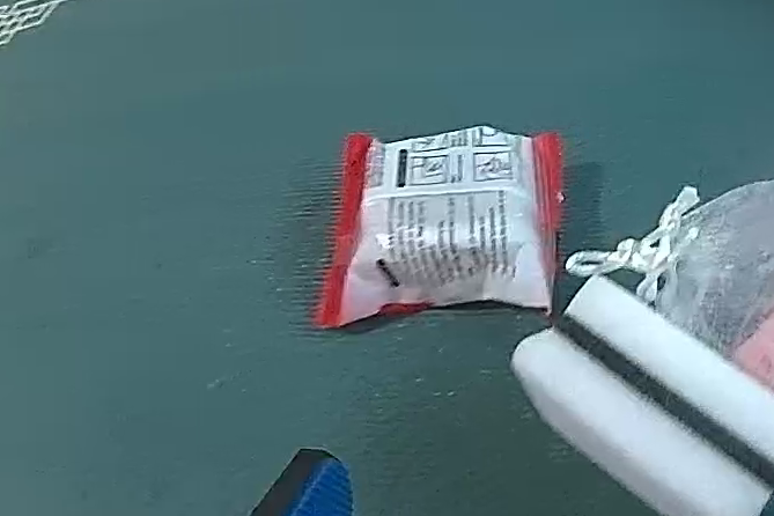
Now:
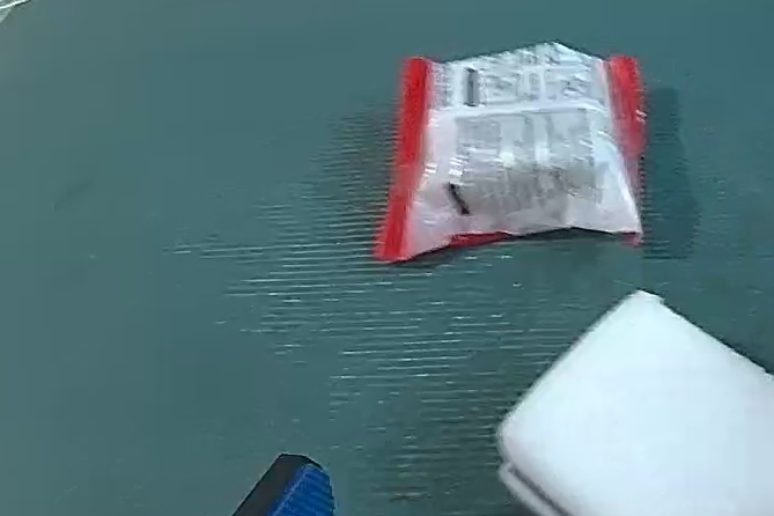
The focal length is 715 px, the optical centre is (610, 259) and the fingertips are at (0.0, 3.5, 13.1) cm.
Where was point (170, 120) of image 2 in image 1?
[136, 178]
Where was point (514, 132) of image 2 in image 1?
[438, 212]
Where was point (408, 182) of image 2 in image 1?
[346, 253]
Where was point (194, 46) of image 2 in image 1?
[161, 104]
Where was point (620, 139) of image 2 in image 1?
[539, 217]
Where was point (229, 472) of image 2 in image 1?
[190, 510]
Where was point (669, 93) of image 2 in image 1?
[593, 167]
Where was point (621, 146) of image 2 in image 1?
[539, 224]
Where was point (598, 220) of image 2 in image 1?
[514, 294]
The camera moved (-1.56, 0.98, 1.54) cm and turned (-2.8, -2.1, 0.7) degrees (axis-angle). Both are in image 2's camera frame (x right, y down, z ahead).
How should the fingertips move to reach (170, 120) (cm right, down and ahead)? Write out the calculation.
In image 1: (136, 178)
Lens distortion: too large to triangulate
Depth by eye ≈ 21.6 cm
Right of the camera ≈ -15.7 cm
Down from the camera ≈ -5.0 cm
From the fingertips = (right, down, depth) − fingertips = (-15.7, -5.0, 21.6) − (0.0, 3.5, 13.1) = (-15.7, -8.5, 8.5) cm
Would the fingertips close on that exact spot? no
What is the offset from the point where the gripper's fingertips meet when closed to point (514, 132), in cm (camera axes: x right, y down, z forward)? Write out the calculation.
In image 1: (438, 212)
Lens distortion: small
Without the rotation = (438, 212) rotated by (2.8, 2.1, -0.7) degrees = (464, 179)
Disparity in x = 464 − 514 = -50 px
Pixels from centre = 464 − 610 = -146 px
Depth = (focal length × move right − pixels from centre × move ahead) ÷ disparity = (715 × (-1.56) − (-146) × 1.54) ÷ (-50) = (-1115.4 − (-224.84)) ÷ (-50) = -890.56 ÷ (-50) = 17.8 cm
Right of the camera = (x − centre x) × depth ÷ focal length = (514 − 610) × 17.8 ÷ 715 = -2.4 cm
Down from the camera = (y − centre y) × depth ÷ focal length = (132 − 259) × 17.8 ÷ 715 = -3.2 cm
From the fingertips = (right, down, depth) − fingertips = (-2.4, -3.2, 17.8) − (0.0, 3.5, 13.1) = (-2.4, -6.7, 4.7) cm
Would the fingertips close on that exact spot? no
